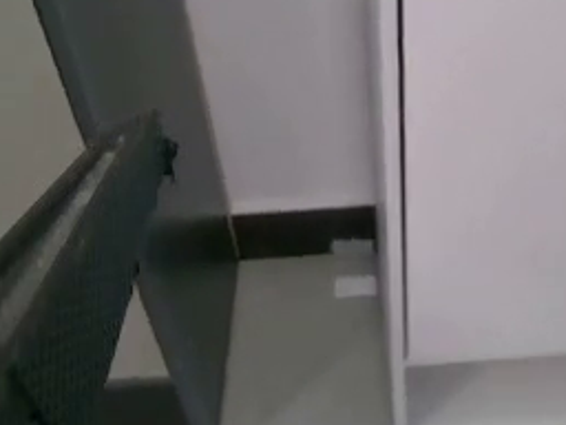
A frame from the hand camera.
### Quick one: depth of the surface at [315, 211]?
79.3 centimetres

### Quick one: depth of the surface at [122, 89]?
46.3 centimetres

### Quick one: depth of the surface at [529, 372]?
64.0 centimetres

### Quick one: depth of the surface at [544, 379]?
62.6 centimetres

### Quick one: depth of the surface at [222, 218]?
75.5 centimetres

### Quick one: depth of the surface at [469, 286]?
51.2 centimetres

